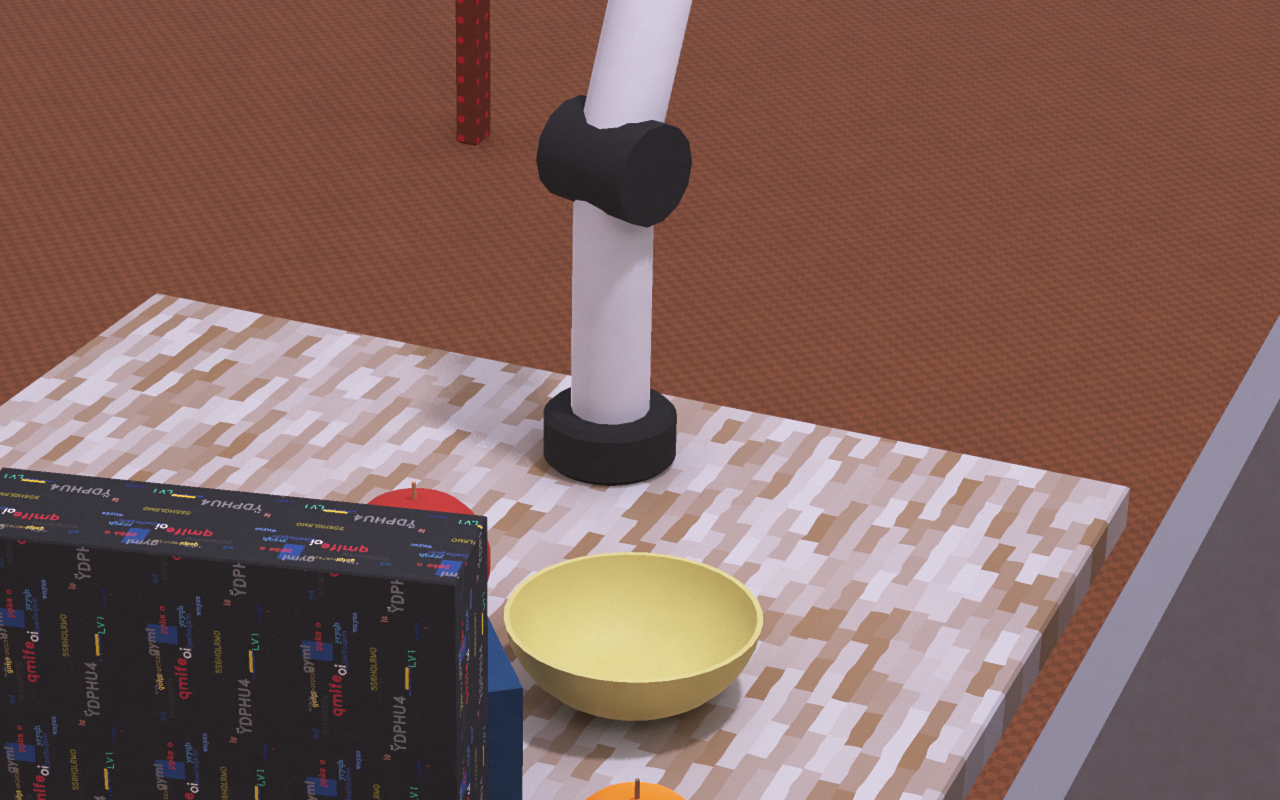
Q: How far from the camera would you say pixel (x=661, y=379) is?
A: It's 11.9ft away.
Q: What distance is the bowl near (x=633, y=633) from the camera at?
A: Around 5.6ft.
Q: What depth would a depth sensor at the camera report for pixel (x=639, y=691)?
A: I'd estimate 5.3ft.
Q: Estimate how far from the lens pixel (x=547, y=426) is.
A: Roughly 6.2ft.
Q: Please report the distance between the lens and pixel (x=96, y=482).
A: 4.0ft, roughly.
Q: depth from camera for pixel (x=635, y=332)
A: Depth: 6.1ft.
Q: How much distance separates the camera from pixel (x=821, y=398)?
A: The camera is 11.7ft from pixel (x=821, y=398).
